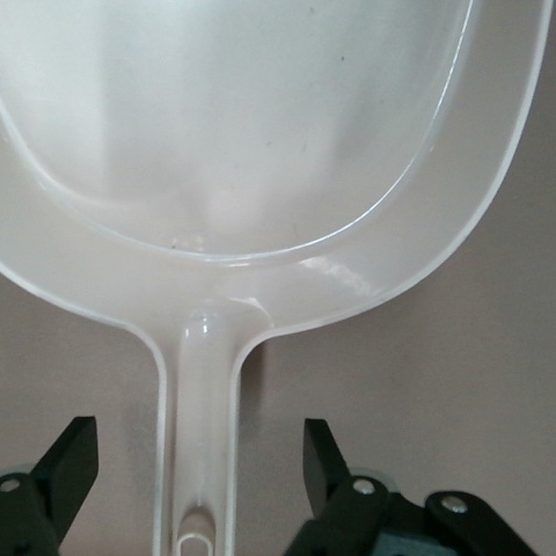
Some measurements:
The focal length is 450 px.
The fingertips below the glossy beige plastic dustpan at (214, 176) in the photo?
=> Yes.
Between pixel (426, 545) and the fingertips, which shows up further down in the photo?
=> Pixel (426, 545).
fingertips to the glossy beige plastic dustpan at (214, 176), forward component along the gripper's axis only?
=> 4.9 cm.
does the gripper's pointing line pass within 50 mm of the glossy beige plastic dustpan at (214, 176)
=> No.
